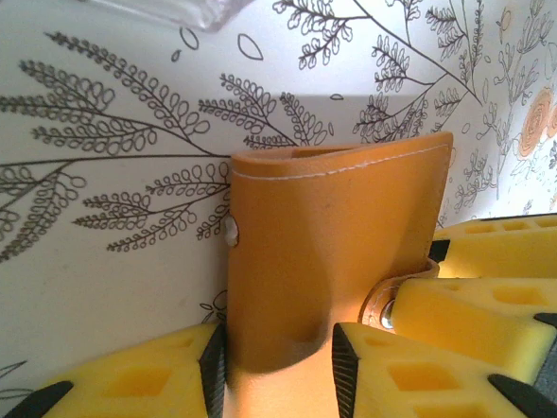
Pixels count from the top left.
Find the depth of the card holder at [326, 241]. [m] Digits only.
0.083

Estimate the distance that separates the card holder at [326, 241] and pixel [397, 147]. [m] Digits only.
0.030

What's the 3D distance pixel [95, 378] to pixel [95, 274]? [m] Digits only.
0.018

At what distance from the camera does pixel [162, 86] appear? [m] Digits only.
0.063

